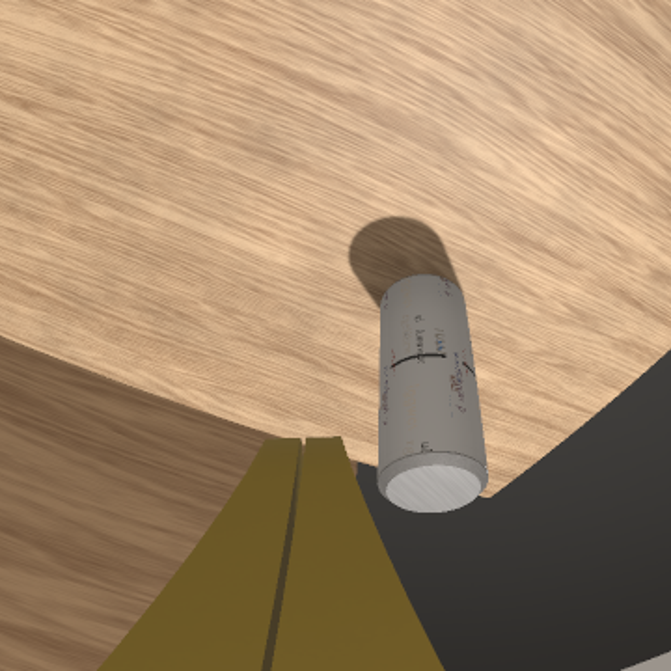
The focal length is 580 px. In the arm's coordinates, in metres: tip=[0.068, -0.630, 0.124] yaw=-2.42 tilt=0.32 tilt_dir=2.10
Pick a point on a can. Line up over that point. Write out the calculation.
Can: at (427, 399)
Spot straight below the gripper: (357, 49)
Offset right in the picture ~ 0.033 m
Offset up in the picture ~ -0.134 m
Picture right, in the arm's axes = (cos(yaw), sin(yaw)) = (cos(-2.42), sin(-2.42)) = (-0.751, -0.661)
Picture up, in the arm's axes = (-sin(yaw), cos(yaw)) = (0.661, -0.751)
Move = offset right * picture right + offset up * picture up = 0.033 * (-0.751, -0.661) + (-0.134) * (0.661, -0.751) = (-0.113, 0.079) m
Target = tip + move = (0.068, -0.630) + (-0.113, 0.079) = (-0.045, -0.551) m
Distance to move = sqrt((-0.113)**2 + 0.079**2) = 0.138 m
Already lined up (within 0.02 m)? 0.138 >= 0.02, so no
